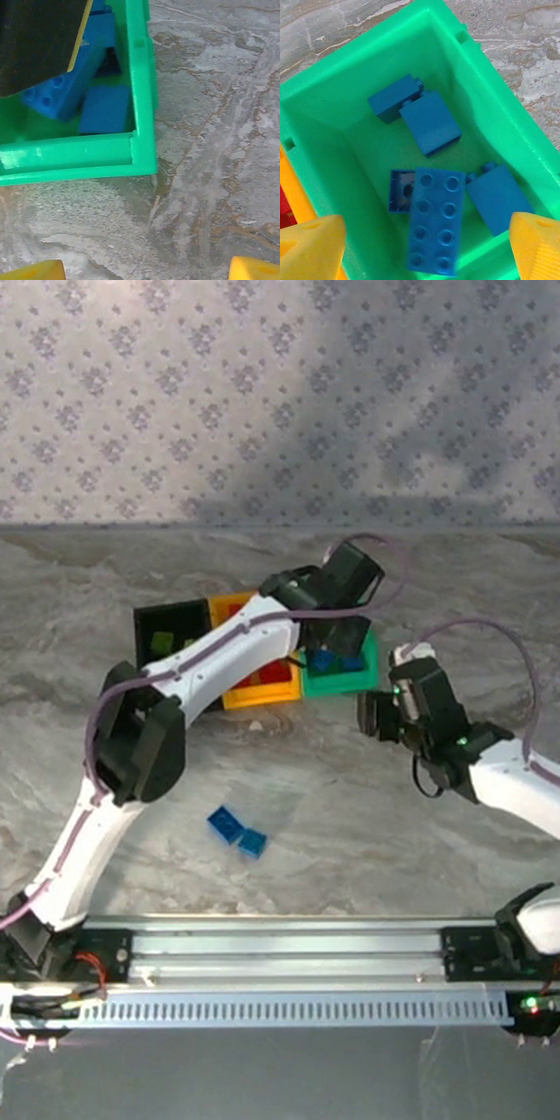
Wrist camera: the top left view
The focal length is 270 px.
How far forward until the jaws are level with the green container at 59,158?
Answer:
9.1 centimeters.
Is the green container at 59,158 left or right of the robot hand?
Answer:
Left.
